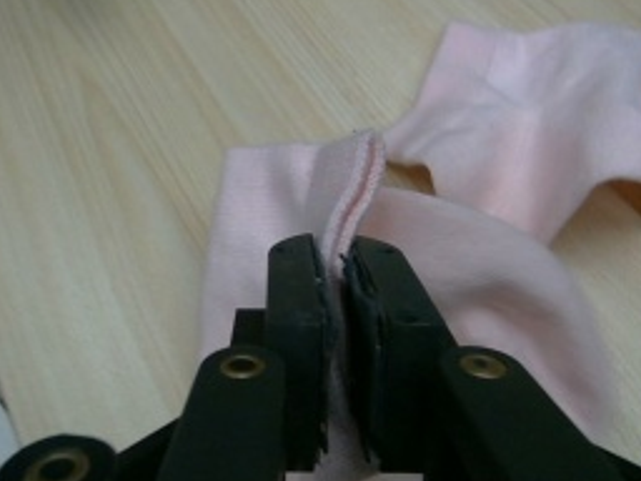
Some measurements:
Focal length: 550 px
Query: Along the viewing direction, how far away is the pale pink cloth at (554, 199)? [millimetres]
Result: 162
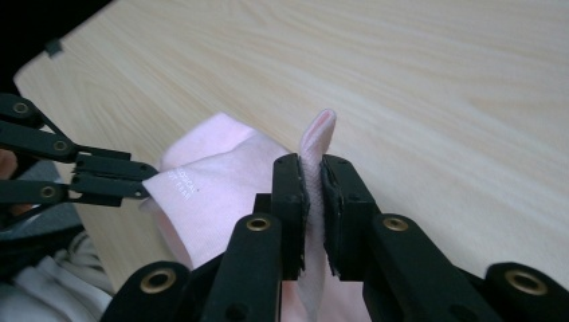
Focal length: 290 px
Query: Along the viewing direction, how far away is the sock at (215, 188)? [millimetres]
Result: 116
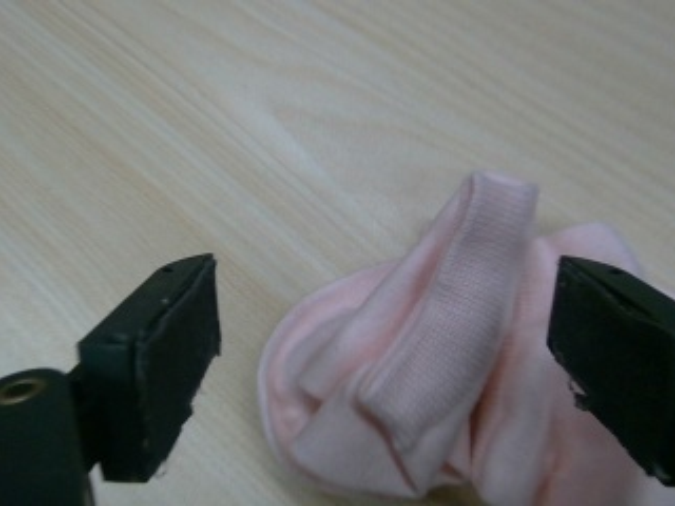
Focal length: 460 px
Query: Along the viewing direction, how far away is the surface at (260, 211)? [millimetres]
Result: 161
